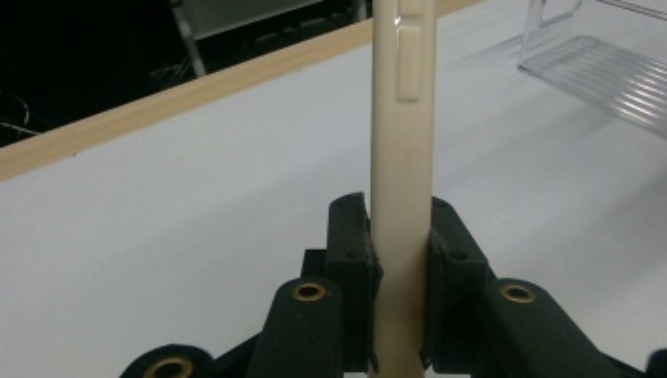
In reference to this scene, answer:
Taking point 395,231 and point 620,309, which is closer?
point 395,231

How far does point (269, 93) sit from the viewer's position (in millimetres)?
368

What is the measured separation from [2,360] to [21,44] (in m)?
1.175

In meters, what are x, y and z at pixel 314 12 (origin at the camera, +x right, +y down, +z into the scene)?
(-0.077, -0.738, 1.742)

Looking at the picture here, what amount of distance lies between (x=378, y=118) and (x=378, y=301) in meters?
0.038

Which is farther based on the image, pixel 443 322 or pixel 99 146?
pixel 99 146

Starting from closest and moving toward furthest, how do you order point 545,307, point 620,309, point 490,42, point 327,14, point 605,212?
point 545,307 < point 620,309 < point 605,212 < point 490,42 < point 327,14

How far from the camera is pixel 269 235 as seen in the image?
9.87 inches

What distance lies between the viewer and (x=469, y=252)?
78 mm

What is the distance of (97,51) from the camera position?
1173 millimetres

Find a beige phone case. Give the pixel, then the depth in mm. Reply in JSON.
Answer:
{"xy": [403, 118], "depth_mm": 83}

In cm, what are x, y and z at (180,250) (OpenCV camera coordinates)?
(-9.2, 3.7, 25.0)

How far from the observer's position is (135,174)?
0.309 m

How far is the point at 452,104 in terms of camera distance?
0.326m

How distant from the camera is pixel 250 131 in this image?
1.086 feet

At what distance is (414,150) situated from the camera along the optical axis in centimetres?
8.3

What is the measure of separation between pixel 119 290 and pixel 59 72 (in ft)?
3.884

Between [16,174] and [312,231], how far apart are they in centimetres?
25.6
